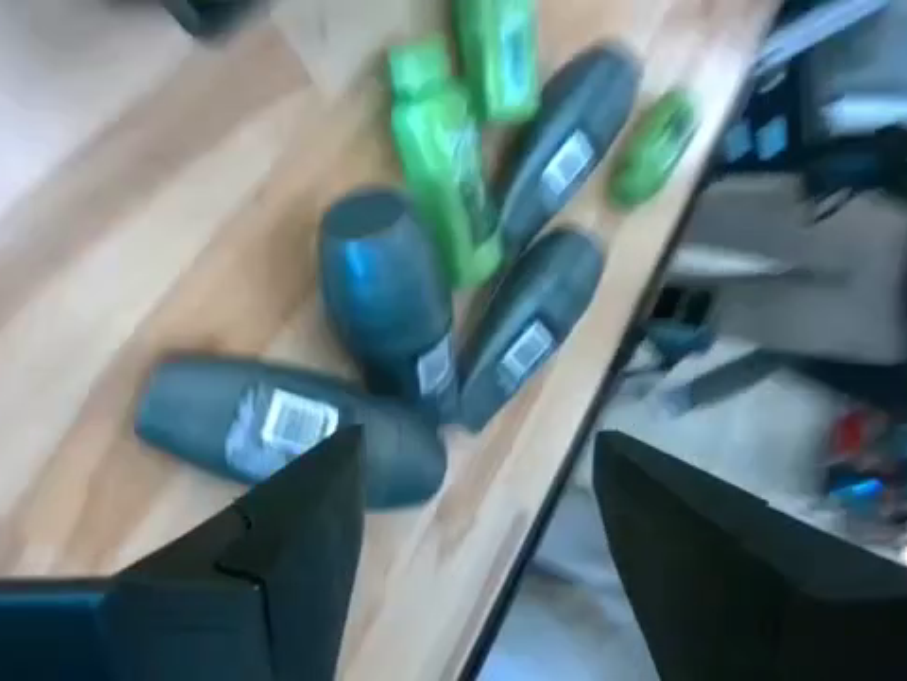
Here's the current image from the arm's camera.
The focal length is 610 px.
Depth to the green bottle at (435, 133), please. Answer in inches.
9.2 inches

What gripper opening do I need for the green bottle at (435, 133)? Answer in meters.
0.032 meters

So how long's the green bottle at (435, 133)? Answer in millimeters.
98 millimeters

